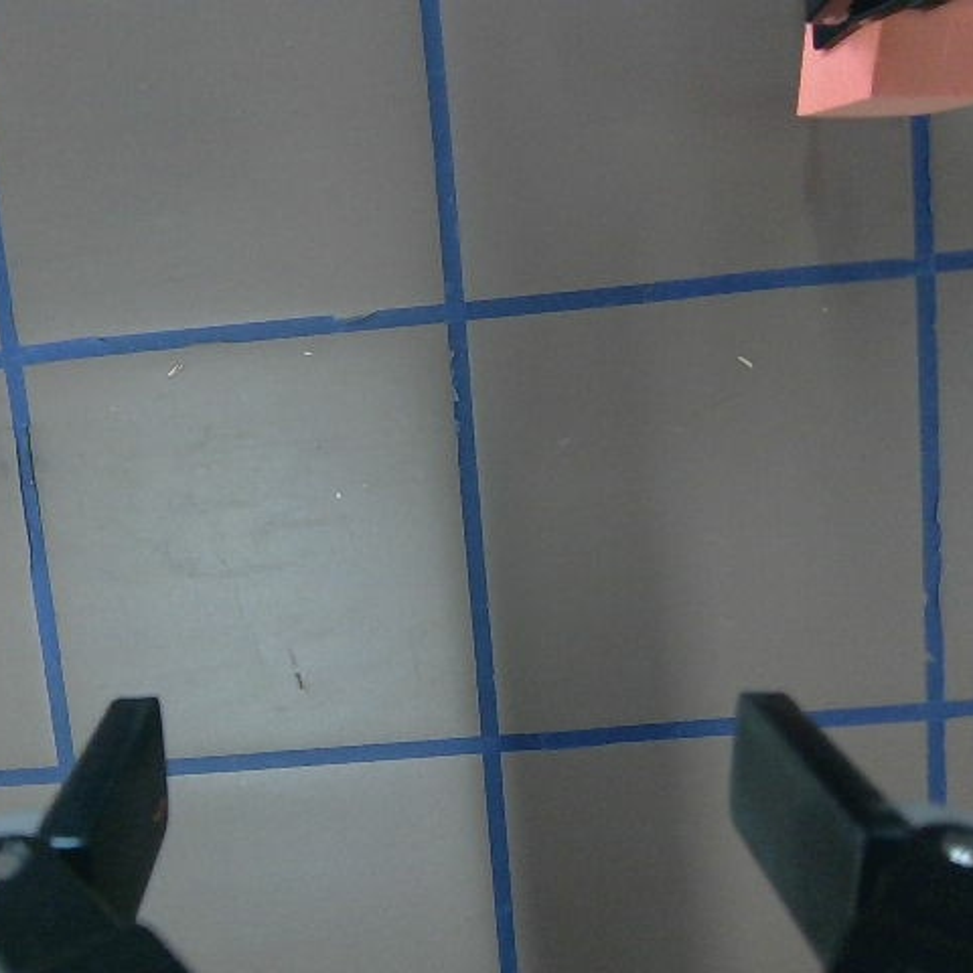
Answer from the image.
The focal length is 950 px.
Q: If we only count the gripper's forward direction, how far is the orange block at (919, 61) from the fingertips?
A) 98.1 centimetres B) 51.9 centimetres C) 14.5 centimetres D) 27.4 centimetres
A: D) 27.4 centimetres
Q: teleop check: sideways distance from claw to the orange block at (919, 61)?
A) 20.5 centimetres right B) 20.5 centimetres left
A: A) 20.5 centimetres right
